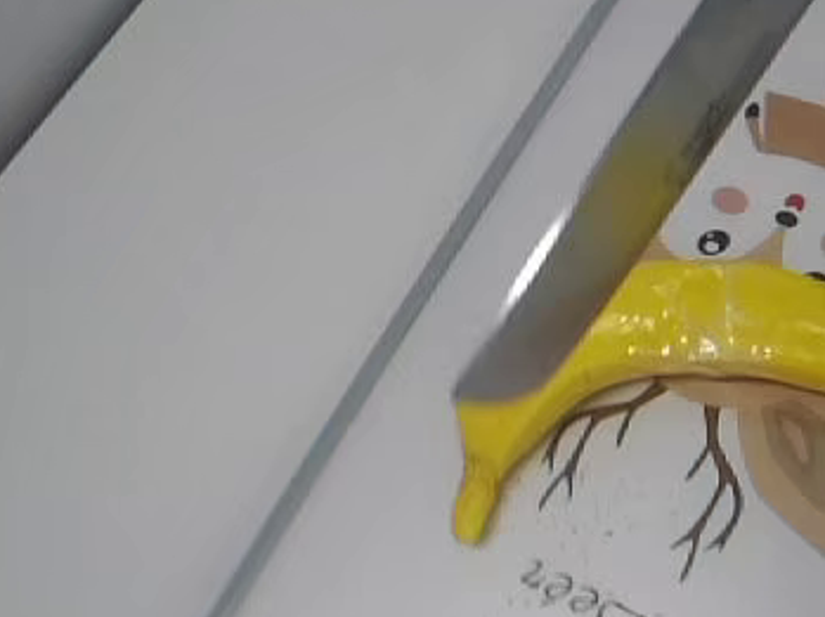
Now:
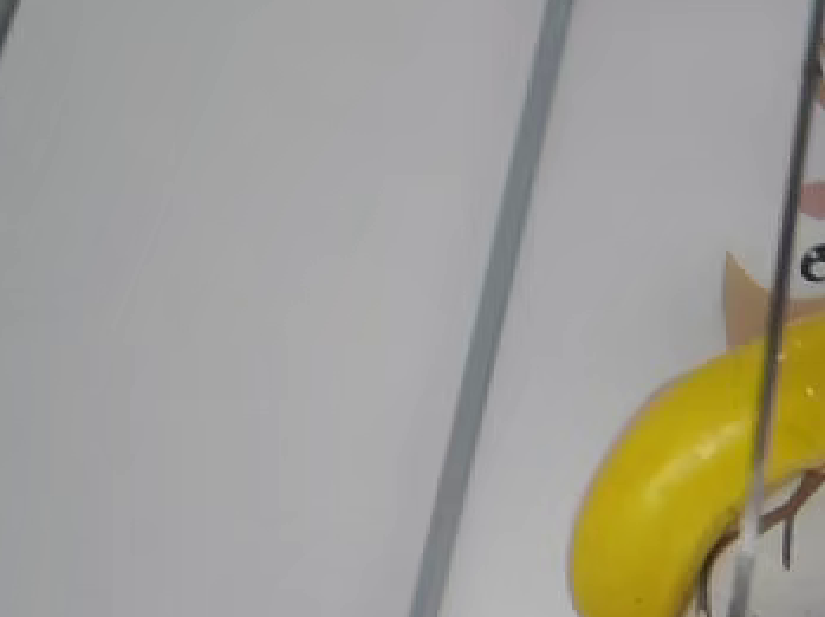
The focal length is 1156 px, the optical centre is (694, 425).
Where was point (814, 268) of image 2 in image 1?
[707, 245]
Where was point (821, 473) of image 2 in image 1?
[663, 385]
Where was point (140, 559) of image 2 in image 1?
[153, 317]
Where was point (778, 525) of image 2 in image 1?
[621, 414]
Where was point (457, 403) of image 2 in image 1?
[422, 268]
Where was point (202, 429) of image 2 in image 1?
[230, 238]
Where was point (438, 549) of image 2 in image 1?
[372, 366]
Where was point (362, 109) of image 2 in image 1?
[425, 50]
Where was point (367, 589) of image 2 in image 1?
[311, 383]
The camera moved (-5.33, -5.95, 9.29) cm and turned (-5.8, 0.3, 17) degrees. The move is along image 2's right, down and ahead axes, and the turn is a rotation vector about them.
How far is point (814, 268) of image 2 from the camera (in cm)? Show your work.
In image 1: (707, 245)
Lens distortion: small
Without the rotation = (707, 245) rotated by (5.8, -0.3, -17) degrees = (629, 130)
Shift in x = 629 - 814 = -185 px
Pixels from centre = 629 - 694 = -65 px
Depth = (focal length × move right - pixels from centre × move ahead) / shift = (1156 × (-5.33) - (-65) × 9.29) / (-185) = (-6161.48 - (-603.85)) / (-185) = -5557.63 / (-185) = 30.0 cm
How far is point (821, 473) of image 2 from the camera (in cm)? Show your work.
In image 1: (663, 385)
Lens distortion: small
Without the rotation = (663, 385) rotated by (5.8, -0.3, -17) degrees = (629, 281)
Shift in x = 629 - 821 = -192 px
Pixels from centre = 629 - 694 = -65 px
Depth = (focal length × move right - pixels from centre × move ahead) / shift = (1156 × (-5.33) - (-65) × 9.29) / (-192) = (-6161.48 - (-603.85)) / (-192) = -5557.63 / (-192) = 28.9 cm
